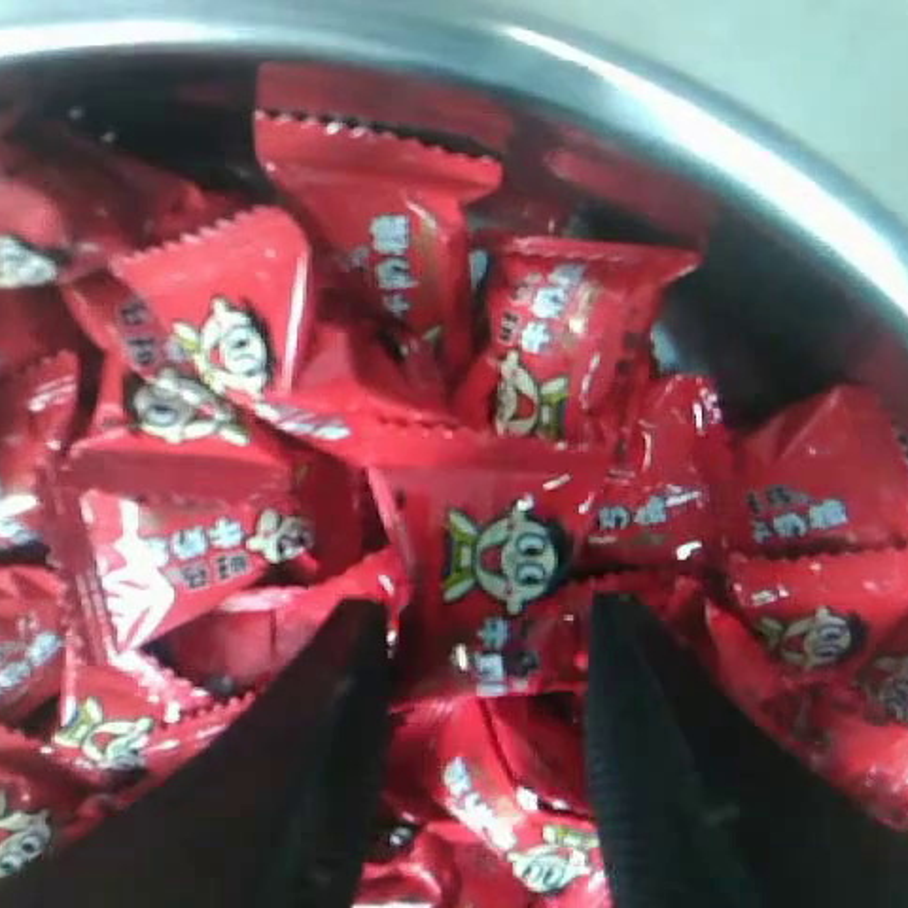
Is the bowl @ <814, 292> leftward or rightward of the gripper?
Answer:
Right
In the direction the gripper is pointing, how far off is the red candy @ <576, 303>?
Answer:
1.3 cm
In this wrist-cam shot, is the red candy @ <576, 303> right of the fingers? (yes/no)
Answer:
Yes
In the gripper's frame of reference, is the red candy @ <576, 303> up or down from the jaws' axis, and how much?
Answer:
Up by 4.4 cm
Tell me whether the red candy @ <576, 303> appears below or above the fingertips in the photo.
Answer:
Above
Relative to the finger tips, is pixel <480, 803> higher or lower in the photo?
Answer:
Lower
